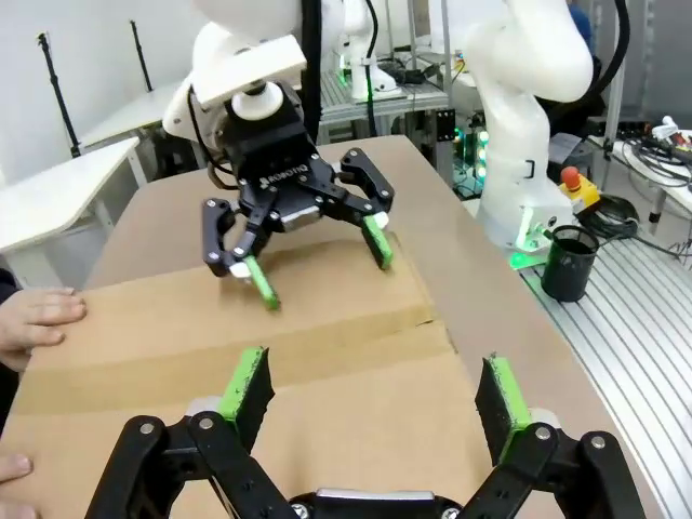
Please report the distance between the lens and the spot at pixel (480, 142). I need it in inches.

78.2 inches

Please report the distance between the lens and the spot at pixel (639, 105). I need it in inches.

77.5 inches

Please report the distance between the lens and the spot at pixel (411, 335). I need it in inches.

9.7 inches

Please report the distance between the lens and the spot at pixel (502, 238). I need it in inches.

25.9 inches

